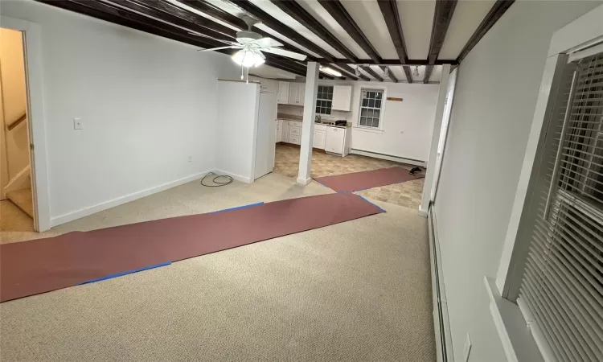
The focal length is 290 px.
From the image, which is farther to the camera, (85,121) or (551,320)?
(85,121)

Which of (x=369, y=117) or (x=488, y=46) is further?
(x=369, y=117)

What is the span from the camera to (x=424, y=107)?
26.1 feet

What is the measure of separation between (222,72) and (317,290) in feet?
14.8

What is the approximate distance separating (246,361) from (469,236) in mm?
1624

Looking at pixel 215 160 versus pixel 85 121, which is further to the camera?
pixel 215 160

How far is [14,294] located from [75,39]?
264 centimetres

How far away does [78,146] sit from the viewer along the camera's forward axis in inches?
136

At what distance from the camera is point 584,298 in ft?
2.46

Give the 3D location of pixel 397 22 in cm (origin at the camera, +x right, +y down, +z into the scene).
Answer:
(83, -136, 250)

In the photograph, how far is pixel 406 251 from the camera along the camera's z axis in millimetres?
3453

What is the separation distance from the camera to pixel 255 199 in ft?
15.4

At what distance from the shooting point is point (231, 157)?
18.4 feet

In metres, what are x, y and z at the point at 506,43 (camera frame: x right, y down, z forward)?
(1.22, -0.81, 1.73)

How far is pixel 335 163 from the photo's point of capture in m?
7.71

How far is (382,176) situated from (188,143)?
4.28 m

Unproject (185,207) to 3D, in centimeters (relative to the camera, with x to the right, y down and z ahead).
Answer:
(-166, 38, 414)

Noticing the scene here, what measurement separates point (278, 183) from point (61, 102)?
11.2ft

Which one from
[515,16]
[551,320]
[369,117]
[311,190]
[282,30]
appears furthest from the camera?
[369,117]

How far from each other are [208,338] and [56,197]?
269 cm

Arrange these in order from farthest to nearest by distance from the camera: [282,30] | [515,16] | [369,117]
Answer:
[369,117]
[282,30]
[515,16]

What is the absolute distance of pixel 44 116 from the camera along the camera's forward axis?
3045mm

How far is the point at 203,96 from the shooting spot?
16.9 ft
